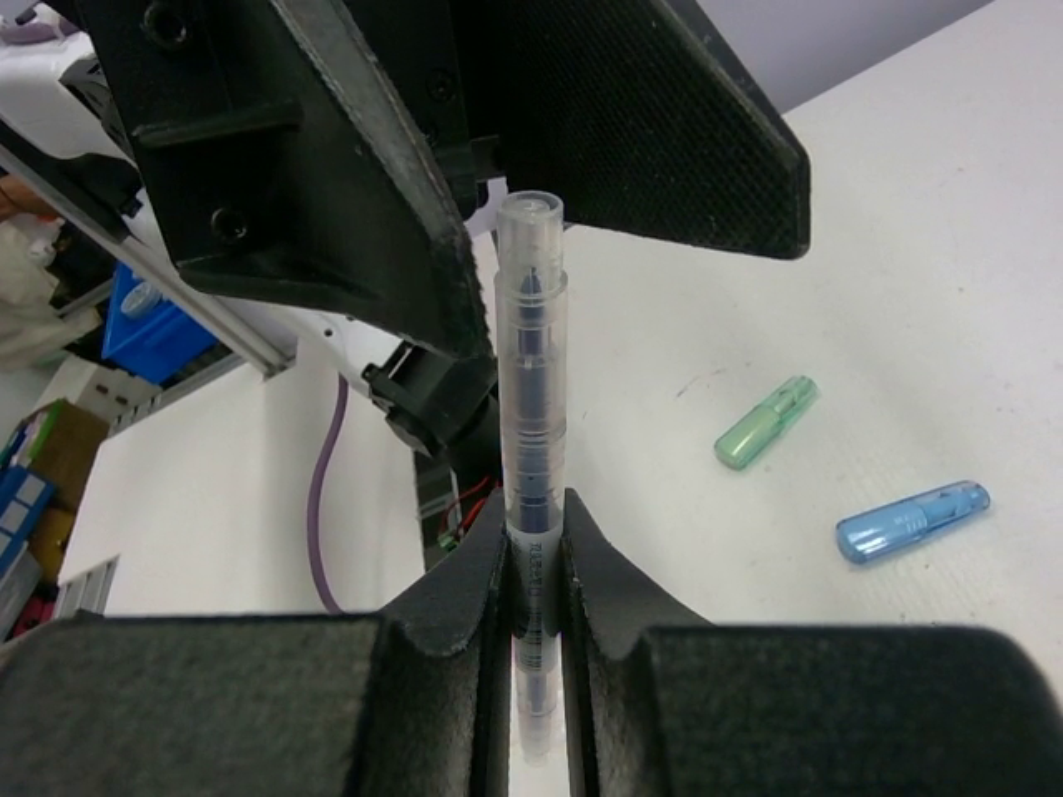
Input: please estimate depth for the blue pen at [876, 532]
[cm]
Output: About 38.2 cm
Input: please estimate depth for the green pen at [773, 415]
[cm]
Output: About 45.5 cm
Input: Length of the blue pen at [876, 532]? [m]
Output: About 0.087 m
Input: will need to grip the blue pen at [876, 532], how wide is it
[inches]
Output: About 0.9 in
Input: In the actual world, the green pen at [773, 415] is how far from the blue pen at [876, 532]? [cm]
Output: About 10.6 cm
